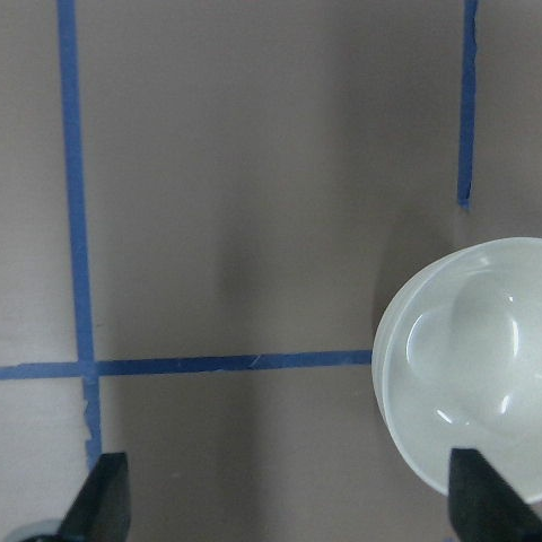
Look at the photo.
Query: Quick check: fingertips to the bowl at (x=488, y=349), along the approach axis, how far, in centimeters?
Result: The remaining forward travel before the fingers are even with the bowl at (x=488, y=349) is 19.0 centimeters.
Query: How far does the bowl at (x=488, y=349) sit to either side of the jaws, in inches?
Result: To be in line with the bowl at (x=488, y=349), the fingertips should slide 5.9 inches right.
